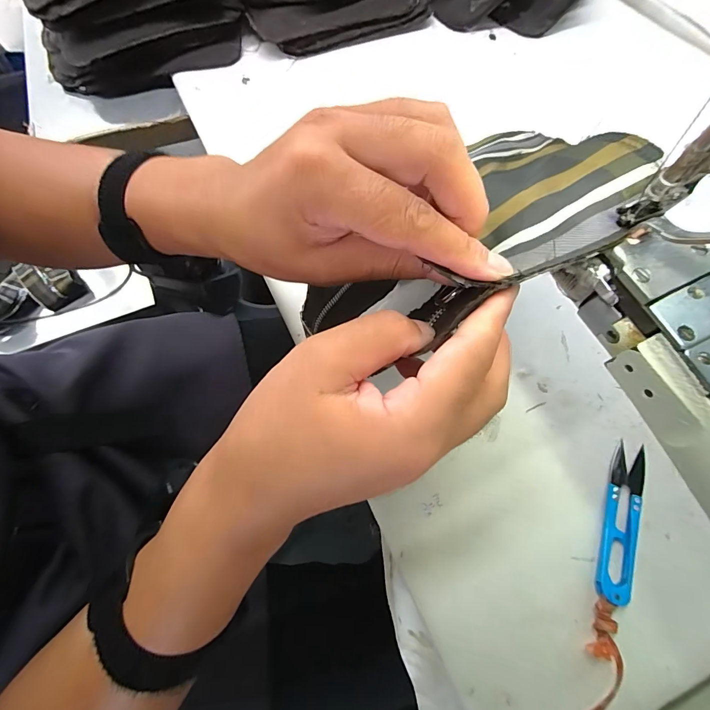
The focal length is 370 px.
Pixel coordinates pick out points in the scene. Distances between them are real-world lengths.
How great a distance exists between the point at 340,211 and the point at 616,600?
10.45 inches

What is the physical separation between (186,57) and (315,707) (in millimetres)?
663

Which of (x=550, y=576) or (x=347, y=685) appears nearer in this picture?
(x=550, y=576)

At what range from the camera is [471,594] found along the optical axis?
0.744 ft

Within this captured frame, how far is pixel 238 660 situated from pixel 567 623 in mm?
256

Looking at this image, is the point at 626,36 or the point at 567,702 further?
the point at 626,36

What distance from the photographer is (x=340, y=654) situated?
328 millimetres

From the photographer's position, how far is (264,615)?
0.34 m

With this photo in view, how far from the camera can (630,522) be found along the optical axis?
24.0cm

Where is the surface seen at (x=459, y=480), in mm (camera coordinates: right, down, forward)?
(72, 87, 256)

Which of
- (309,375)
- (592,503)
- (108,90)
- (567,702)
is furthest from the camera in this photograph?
(108,90)

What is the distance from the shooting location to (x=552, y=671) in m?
0.21

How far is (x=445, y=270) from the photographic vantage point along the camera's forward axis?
162 millimetres

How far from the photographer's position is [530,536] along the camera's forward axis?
9.39 inches

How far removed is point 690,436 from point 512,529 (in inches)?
4.93

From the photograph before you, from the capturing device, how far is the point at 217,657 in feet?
0.98

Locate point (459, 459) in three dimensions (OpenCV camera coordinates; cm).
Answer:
(7.4, 7.4, 26.2)

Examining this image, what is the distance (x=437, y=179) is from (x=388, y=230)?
0.03 metres

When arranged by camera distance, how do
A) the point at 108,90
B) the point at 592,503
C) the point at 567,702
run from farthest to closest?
the point at 108,90, the point at 592,503, the point at 567,702

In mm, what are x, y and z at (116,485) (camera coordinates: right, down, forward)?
(-215, 118, 333)

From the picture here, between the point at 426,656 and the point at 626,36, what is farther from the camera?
the point at 626,36

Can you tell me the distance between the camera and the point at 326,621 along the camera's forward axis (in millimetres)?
347

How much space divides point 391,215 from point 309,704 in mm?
389
